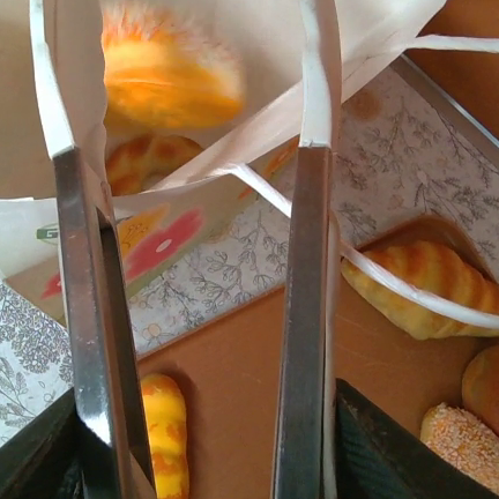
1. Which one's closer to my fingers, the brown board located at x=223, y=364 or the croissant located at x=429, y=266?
the brown board
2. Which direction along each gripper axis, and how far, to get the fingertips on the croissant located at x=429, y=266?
176 mm right; 94 mm down; 234 mm forward
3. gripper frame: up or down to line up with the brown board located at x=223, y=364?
down
